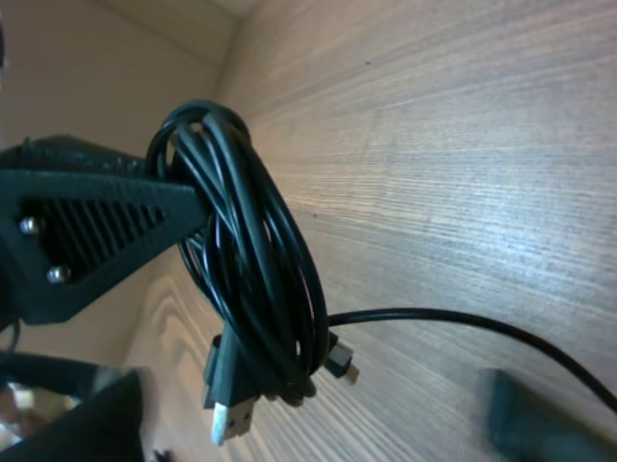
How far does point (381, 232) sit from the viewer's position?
0.335 m

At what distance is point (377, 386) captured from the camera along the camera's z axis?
293mm

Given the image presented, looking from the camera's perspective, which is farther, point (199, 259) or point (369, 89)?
point (369, 89)

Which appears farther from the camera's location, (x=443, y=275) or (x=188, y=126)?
(x=443, y=275)

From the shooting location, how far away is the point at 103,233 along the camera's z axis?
16.2 centimetres

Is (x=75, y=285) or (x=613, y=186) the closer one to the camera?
(x=75, y=285)

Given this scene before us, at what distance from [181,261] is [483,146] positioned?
0.600 meters

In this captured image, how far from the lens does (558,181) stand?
224mm

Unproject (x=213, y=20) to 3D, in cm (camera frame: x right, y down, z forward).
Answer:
(-19.5, -43.7, 90.3)

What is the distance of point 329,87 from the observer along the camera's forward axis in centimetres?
48.0

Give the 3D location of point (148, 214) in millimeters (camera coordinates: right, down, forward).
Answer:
(-58, -6, 161)

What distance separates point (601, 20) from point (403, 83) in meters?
0.159

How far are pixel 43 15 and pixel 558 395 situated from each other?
94.6 centimetres

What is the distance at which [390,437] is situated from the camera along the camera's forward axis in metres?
0.272

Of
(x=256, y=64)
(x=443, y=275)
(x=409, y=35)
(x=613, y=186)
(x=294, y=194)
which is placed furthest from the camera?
(x=256, y=64)

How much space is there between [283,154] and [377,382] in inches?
12.55

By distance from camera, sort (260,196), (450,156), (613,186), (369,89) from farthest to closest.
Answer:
1. (369,89)
2. (450,156)
3. (613,186)
4. (260,196)

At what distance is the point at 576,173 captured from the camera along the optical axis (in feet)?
0.715

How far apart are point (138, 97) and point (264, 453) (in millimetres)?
729

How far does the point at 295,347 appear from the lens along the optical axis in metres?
0.145

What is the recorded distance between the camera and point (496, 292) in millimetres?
237

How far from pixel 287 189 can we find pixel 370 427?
11.07 inches

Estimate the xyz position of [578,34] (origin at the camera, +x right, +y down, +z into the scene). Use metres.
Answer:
(0.153, -0.111, 0.238)
